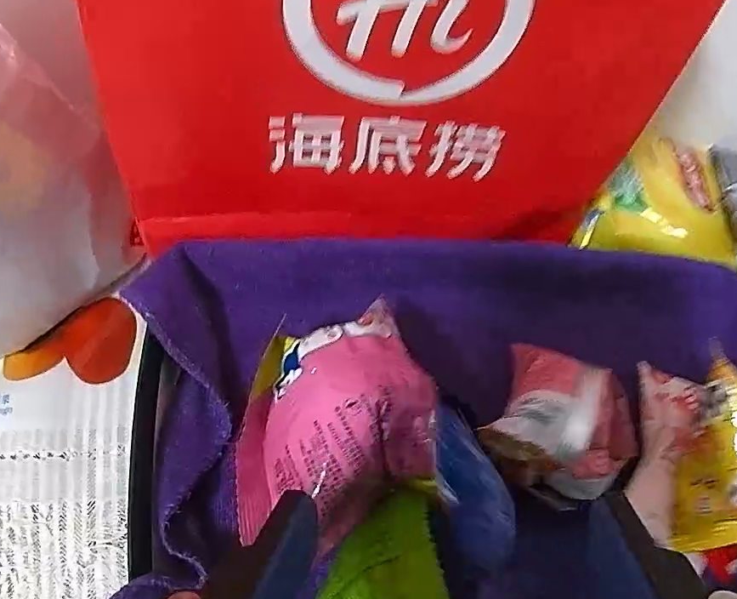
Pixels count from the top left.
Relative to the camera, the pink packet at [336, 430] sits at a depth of 0.162 metres.
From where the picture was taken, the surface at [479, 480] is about 0.149 metres away.
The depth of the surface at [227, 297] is 0.249 metres.
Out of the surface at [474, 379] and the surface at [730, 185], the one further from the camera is the surface at [730, 185].
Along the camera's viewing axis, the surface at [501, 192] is 0.233 metres out.
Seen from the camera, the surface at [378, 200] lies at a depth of 0.234 metres.
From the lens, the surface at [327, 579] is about 0.153 metres away.
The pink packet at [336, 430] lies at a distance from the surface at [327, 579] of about 0.050 metres.
